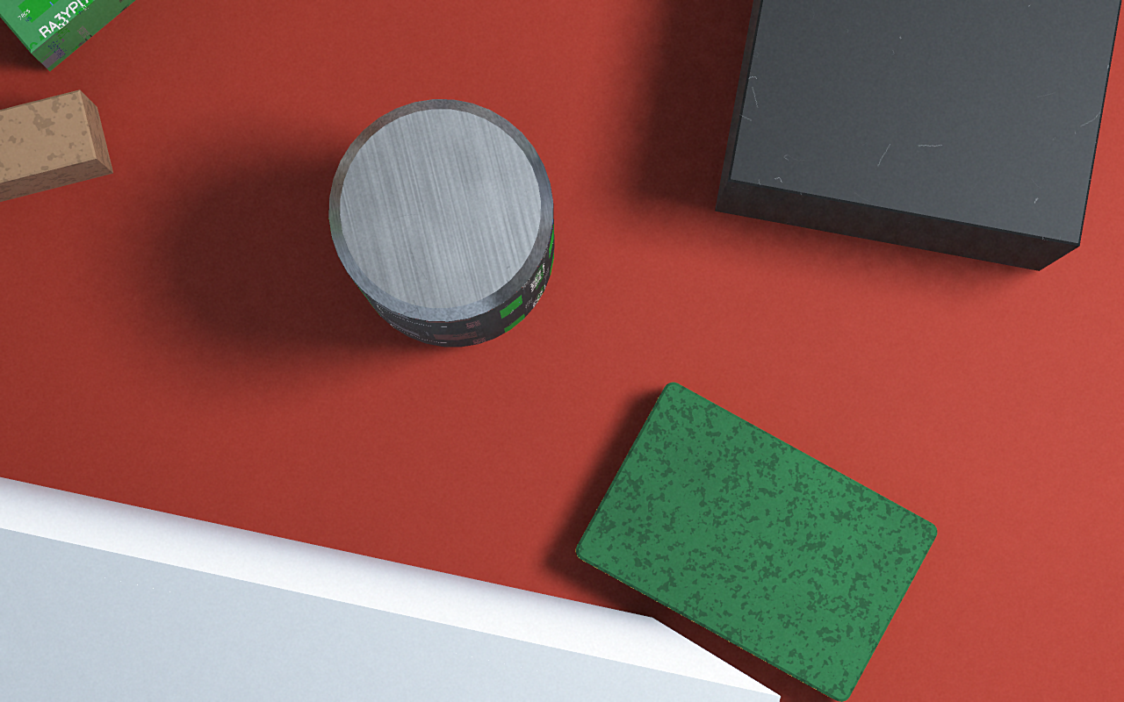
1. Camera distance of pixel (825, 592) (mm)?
Around 931 mm.
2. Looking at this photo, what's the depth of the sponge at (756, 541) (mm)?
Maybe 933 mm.
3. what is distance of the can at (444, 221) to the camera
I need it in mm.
Around 856 mm.
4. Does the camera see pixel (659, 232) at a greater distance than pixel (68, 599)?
Yes.
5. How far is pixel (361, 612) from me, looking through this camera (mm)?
I'd estimate 393 mm.
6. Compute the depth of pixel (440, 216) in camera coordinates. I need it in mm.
I'd estimate 856 mm.
